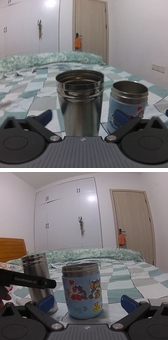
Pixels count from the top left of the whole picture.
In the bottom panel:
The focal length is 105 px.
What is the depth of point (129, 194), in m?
1.867
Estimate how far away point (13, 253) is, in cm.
163.1
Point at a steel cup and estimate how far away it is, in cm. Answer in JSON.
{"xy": [37, 269], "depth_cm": 20.7}
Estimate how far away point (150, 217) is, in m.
1.892
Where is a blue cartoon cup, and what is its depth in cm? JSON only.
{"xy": [83, 293], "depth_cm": 18.9}
